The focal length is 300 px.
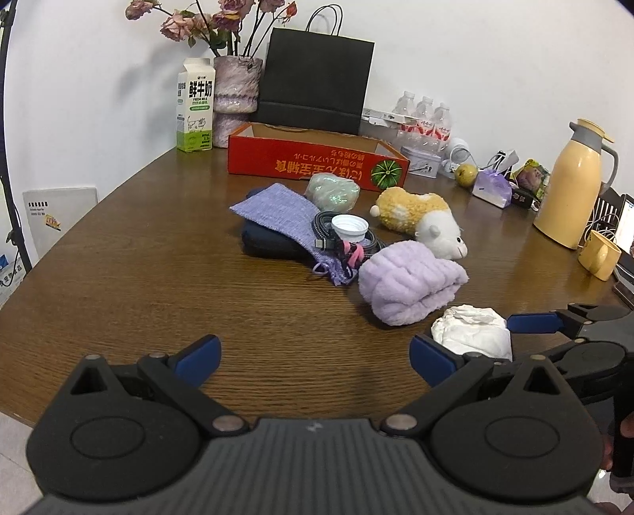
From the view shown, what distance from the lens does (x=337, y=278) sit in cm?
26.6

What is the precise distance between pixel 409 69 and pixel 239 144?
1.955ft

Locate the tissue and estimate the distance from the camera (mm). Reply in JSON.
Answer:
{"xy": [472, 329], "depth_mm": 223}

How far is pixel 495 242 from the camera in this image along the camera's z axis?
17.29 inches

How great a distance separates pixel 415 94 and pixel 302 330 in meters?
0.828

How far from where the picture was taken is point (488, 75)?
0.700 metres

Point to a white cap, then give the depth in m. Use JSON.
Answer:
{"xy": [349, 228], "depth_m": 0.315}

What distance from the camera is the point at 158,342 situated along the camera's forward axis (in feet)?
0.598

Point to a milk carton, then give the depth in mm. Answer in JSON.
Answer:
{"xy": [195, 107], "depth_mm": 576}

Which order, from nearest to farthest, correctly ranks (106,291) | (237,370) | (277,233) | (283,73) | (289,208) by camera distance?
(237,370) < (106,291) < (277,233) < (289,208) < (283,73)

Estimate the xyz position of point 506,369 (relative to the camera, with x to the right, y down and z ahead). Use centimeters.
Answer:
(6.5, 3.6, 8.1)

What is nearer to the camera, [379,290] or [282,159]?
[379,290]

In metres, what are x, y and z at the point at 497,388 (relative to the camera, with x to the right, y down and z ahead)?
(0.060, 0.041, 0.079)

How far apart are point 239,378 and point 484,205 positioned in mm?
691

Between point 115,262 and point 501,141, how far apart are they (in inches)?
44.49

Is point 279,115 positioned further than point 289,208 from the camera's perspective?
Yes

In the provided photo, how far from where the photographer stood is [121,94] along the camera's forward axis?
0.640 m

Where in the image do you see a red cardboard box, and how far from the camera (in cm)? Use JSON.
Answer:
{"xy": [317, 163], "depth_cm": 49.8}

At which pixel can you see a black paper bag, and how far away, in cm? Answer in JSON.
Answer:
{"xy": [317, 83], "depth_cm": 62.2}

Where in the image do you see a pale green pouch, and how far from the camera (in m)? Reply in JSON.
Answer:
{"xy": [333, 192], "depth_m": 0.356}

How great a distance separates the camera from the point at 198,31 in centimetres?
47.7

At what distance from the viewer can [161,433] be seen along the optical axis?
0.164ft

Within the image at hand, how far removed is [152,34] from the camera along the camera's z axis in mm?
557
